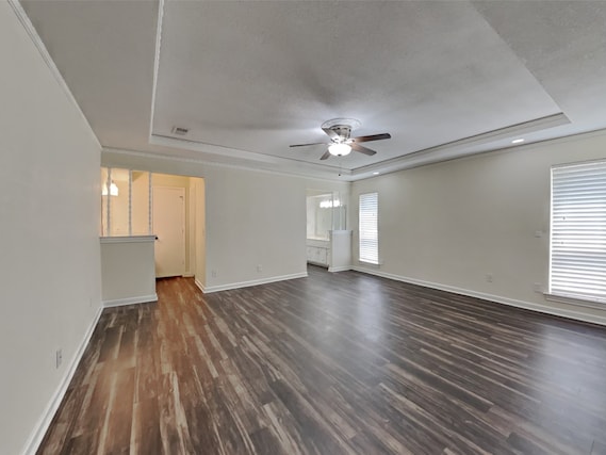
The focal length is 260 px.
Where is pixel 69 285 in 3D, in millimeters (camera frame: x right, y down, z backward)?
(-2061, 510, -2313)

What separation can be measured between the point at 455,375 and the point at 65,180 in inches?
147

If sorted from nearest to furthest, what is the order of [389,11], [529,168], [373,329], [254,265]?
[389,11] → [373,329] → [529,168] → [254,265]

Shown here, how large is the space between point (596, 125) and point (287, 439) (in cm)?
466

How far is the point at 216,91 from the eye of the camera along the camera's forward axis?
2563 mm

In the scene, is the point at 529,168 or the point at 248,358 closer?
the point at 248,358

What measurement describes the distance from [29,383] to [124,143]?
3284 millimetres

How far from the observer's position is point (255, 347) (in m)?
2.75

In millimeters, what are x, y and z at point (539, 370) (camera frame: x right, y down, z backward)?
(2106, 1274, -2307)

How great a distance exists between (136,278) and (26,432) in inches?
120

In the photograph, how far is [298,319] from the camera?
3.54 meters

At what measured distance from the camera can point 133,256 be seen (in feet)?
13.8

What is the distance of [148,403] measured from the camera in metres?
1.92

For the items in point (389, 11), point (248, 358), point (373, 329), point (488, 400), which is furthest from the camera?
point (373, 329)

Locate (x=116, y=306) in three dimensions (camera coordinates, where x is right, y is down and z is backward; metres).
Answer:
(-2.90, 1.23, -4.07)

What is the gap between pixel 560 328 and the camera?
126 inches

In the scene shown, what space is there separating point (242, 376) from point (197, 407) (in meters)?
0.44

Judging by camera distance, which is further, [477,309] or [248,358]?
[477,309]

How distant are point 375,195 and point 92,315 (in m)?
5.72

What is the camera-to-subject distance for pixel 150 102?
251cm

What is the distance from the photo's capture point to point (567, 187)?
3557 mm

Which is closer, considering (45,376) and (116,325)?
(45,376)

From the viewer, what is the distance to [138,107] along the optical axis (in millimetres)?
2591
